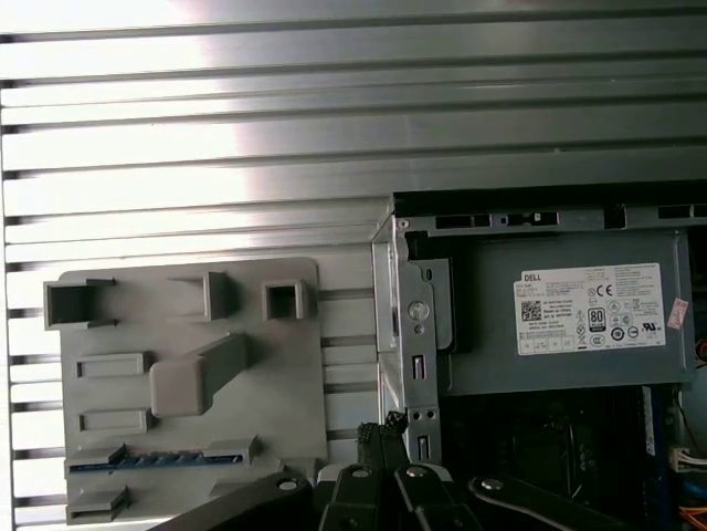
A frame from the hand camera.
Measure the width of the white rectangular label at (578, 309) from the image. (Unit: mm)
approx. 42mm

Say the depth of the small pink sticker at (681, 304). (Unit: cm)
approx. 22.4cm

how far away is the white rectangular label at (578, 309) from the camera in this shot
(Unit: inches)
approx. 8.8in

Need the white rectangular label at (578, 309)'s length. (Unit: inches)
approx. 3.0in

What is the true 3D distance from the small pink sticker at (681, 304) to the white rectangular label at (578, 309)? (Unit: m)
approx. 0.054m

